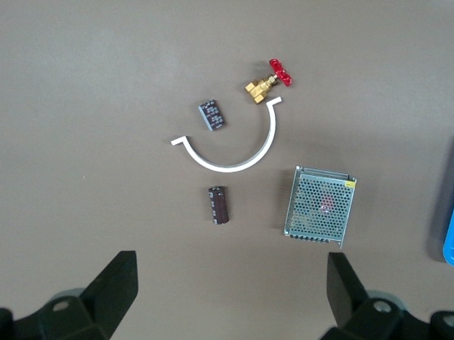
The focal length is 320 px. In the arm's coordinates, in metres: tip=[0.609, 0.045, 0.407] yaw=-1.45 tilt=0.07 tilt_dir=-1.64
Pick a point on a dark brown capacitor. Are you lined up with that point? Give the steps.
Dark brown capacitor: at (217, 193)
Going straight down, the gripper lands at: (230, 159)
Error right in the picture ~ -0.022 m
Error up in the picture ~ -0.056 m
Picture right, in the arm's axes = (cos(yaw), sin(yaw)) = (cos(-1.45), sin(-1.45)) = (0.121, -0.993)
Picture up, in the arm's axes = (-sin(yaw), cos(yaw)) = (0.993, 0.121)
Move = error right * picture right + error up * picture up = -0.022 * (0.121, -0.993) + (-0.056) * (0.993, 0.121) = (-0.058, 0.015) m
Target = tip + move = (0.609, 0.045) + (-0.058, 0.015) = (0.551, 0.060) m
Length of the move = sqrt((-0.058)**2 + 0.015**2) = 0.060 m
Lined up (within 0.02 m)? 0.060 >= 0.02, so no
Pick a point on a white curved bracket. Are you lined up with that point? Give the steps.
White curved bracket: at (239, 167)
Going straight down, the gripper lands at: (230, 159)
Error right in the picture ~ 0.016 m
Error up in the picture ~ -0.010 m
Picture right, in the arm's axes = (cos(yaw), sin(yaw)) = (cos(-1.45), sin(-1.45)) = (0.121, -0.993)
Picture up, in the arm's axes = (-sin(yaw), cos(yaw)) = (0.993, 0.121)
Move = error right * picture right + error up * picture up = 0.016 * (0.121, -0.993) + (-0.010) * (0.993, 0.121) = (-0.008, -0.017) m
Target = tip + move = (0.609, 0.045) + (-0.008, -0.017) = (0.601, 0.028) m
Length of the move = sqrt((-0.008)**2 + (-0.017)**2) = 0.019 m
Lined up (within 0.02 m)? 0.019 < 0.02, so yes
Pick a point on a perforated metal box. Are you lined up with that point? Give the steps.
Perforated metal box: at (321, 193)
Going straight down, the gripper lands at: (230, 159)
Error right in the picture ~ 0.154 m
Error up in the picture ~ -0.058 m
Picture right, in the arm's axes = (cos(yaw), sin(yaw)) = (cos(-1.45), sin(-1.45)) = (0.121, -0.993)
Picture up, in the arm's axes = (-sin(yaw), cos(yaw)) = (0.993, 0.121)
Move = error right * picture right + error up * picture up = 0.154 * (0.121, -0.993) + (-0.058) * (0.993, 0.121) = (-0.039, -0.160) m
Target = tip + move = (0.609, 0.045) + (-0.039, -0.160) = (0.570, -0.115) m
Length of the move = sqrt((-0.039)**2 + (-0.160)**2) = 0.165 m
Lined up (within 0.02 m)? 0.165 >= 0.02, so no
